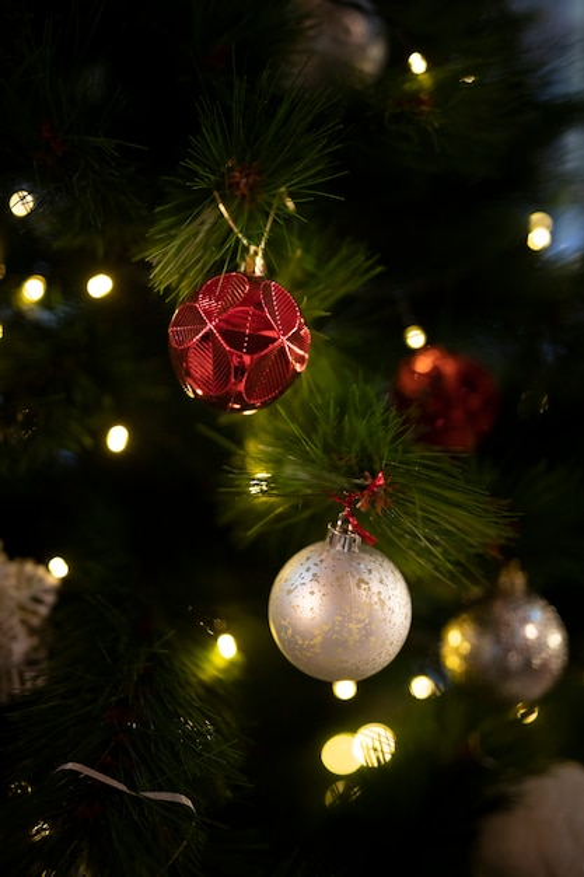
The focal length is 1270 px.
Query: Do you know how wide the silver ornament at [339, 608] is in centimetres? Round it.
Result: 7
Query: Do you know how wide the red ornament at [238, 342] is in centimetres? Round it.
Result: 6
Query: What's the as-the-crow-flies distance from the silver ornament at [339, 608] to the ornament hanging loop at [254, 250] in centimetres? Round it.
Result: 17
